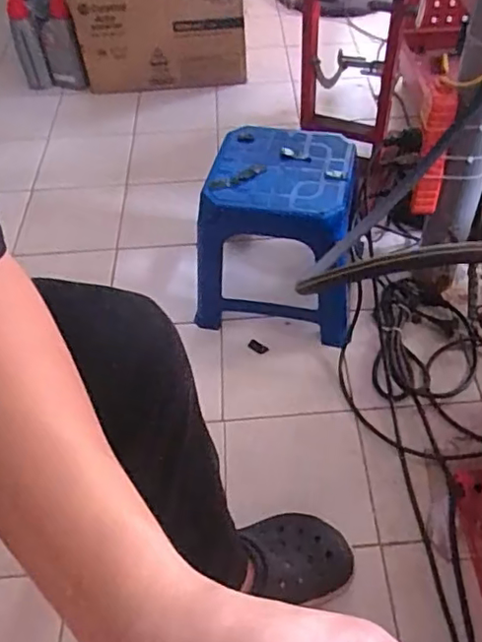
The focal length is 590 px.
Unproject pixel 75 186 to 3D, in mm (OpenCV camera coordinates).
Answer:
(-367, -302, 1337)

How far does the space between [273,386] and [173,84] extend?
1.024 metres

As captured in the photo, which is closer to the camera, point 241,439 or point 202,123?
point 241,439

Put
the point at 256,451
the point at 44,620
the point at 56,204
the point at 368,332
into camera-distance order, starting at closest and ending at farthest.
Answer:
the point at 44,620
the point at 256,451
the point at 368,332
the point at 56,204

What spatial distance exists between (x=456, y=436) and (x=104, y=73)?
1.274 m

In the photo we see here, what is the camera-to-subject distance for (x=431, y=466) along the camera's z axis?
0.822m

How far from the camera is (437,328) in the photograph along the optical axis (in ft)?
3.297

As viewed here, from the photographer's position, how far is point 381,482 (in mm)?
836

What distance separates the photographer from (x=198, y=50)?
1.537 metres

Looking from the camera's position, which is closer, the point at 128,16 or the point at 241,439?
the point at 241,439

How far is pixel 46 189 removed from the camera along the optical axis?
4.357 feet

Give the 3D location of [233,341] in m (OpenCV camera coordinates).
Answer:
(-0.012, 0.034, 1.013)

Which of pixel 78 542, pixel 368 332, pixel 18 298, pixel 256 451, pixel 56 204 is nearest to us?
pixel 78 542

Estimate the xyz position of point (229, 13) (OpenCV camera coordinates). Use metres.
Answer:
(-0.028, -0.772, 1.461)

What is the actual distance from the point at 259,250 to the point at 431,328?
353 mm

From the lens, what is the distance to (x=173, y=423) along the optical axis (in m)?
0.404

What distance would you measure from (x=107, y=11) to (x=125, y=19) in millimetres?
45

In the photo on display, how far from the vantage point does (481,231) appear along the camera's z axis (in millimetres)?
962

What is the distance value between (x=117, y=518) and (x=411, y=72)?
4.900 ft

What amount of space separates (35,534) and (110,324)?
188 millimetres

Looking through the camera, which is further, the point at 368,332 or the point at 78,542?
the point at 368,332

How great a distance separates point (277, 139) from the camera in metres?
0.964

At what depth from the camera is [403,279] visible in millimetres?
1082
